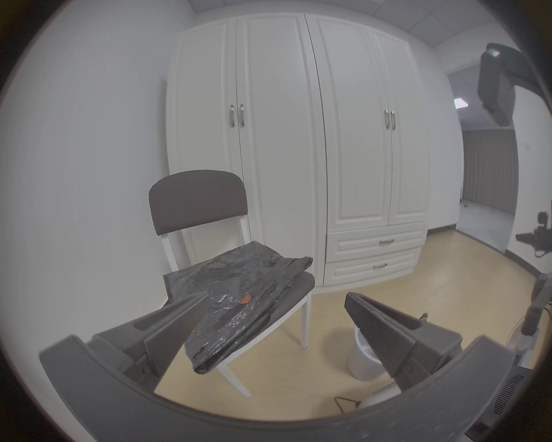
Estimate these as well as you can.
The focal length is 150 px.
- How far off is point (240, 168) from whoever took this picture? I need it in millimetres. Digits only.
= 664
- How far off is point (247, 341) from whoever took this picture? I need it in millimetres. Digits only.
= 257
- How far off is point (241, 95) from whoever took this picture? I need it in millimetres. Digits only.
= 559
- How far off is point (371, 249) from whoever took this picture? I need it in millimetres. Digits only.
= 791
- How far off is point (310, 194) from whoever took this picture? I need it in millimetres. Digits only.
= 705
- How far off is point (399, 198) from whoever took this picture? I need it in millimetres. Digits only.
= 711
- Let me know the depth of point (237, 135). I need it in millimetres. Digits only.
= 617
